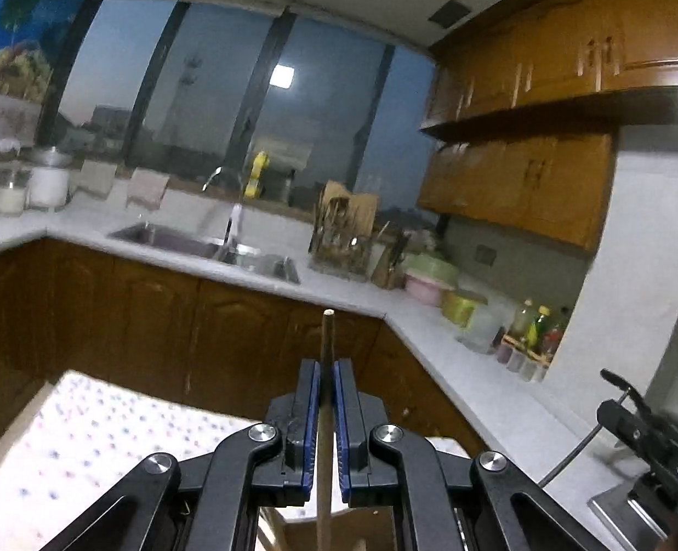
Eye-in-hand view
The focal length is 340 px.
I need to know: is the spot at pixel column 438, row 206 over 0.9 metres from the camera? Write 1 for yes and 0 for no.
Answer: 1
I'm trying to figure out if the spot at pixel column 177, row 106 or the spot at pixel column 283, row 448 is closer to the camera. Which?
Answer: spot at pixel column 283, row 448
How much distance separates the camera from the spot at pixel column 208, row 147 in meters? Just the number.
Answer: 1.69
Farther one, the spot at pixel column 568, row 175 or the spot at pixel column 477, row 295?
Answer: spot at pixel column 477, row 295
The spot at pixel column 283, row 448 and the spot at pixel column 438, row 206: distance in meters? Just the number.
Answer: 1.70
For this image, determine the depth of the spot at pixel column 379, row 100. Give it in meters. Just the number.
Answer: 1.81
